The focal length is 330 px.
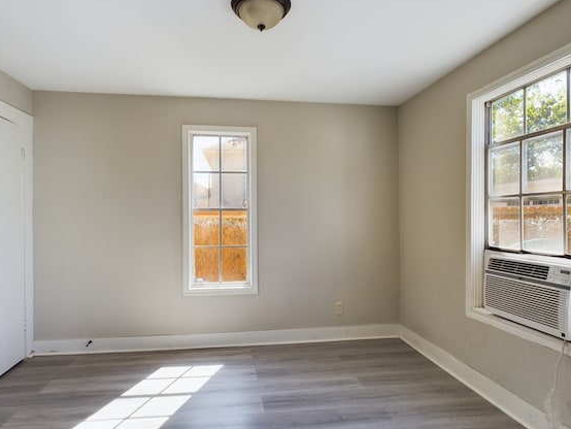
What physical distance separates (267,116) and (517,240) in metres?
2.40

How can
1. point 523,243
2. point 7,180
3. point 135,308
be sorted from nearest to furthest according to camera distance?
point 523,243 → point 7,180 → point 135,308

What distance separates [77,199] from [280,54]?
233 centimetres

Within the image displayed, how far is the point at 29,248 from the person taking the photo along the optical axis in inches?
117

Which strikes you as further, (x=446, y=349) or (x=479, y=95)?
(x=446, y=349)

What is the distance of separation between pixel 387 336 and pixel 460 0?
3.05 metres

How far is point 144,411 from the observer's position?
221 cm

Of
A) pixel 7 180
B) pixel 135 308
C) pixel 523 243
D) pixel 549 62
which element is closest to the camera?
pixel 549 62

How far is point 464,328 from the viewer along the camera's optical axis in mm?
2666

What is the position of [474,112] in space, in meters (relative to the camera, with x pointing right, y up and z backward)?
(1.42, 0.77, -2.51)

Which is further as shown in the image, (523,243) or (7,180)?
(7,180)

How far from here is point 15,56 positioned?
2368mm

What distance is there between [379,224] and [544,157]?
5.58ft

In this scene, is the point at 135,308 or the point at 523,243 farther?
the point at 135,308

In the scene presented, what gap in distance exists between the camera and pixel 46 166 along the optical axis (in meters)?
3.05

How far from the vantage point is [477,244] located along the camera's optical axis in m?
2.54

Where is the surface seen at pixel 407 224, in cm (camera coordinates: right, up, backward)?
(127, -10, -348)

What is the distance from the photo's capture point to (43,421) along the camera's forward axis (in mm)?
2089

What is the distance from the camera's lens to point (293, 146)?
11.3ft

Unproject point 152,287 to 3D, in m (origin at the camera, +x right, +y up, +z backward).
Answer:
(-1.32, -0.71, -3.22)

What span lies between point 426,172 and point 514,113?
36.4 inches

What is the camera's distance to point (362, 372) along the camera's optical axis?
280 cm

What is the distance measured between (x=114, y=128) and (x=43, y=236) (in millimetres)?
1223
